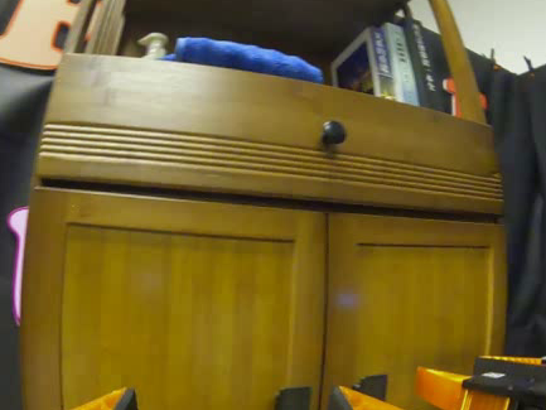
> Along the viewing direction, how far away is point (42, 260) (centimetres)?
27.8 centimetres
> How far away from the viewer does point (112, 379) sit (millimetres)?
280 millimetres
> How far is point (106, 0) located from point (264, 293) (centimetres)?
51.2 centimetres
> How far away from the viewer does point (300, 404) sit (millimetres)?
298 millimetres
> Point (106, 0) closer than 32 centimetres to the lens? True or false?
False
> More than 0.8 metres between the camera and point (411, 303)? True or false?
False
